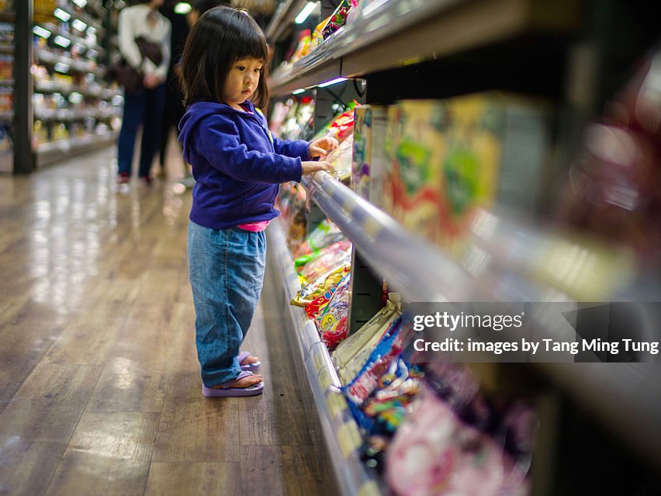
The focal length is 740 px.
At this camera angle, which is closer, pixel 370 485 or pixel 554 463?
pixel 554 463

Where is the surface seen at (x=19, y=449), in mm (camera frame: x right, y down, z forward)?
(-654, 423, 1544)

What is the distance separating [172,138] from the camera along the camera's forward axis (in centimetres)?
1446

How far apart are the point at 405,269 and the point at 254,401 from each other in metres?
1.17

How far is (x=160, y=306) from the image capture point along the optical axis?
2.70m

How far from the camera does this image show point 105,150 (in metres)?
10.7

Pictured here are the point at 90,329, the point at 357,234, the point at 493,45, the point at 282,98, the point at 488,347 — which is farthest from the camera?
the point at 282,98

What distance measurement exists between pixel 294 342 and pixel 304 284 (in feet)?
0.74

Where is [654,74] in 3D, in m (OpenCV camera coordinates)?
(0.23, -0.12, 0.53)

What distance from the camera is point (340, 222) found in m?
1.32

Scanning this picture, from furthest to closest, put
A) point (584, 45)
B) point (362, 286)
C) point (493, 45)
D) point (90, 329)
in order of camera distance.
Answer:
point (90, 329), point (362, 286), point (493, 45), point (584, 45)

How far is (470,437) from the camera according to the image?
3.02 feet

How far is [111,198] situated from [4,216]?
3.74ft

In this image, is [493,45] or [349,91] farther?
[349,91]

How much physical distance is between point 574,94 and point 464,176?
0.21 metres

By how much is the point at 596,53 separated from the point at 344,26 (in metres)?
0.81

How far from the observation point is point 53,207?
481 centimetres

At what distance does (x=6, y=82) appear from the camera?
6760 millimetres

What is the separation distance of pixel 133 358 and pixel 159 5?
186 inches

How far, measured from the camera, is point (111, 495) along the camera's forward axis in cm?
139

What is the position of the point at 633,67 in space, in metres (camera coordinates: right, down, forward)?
(0.23, -0.14, 0.57)

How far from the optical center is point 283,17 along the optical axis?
3.46 m

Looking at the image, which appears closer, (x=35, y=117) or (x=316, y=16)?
(x=316, y=16)
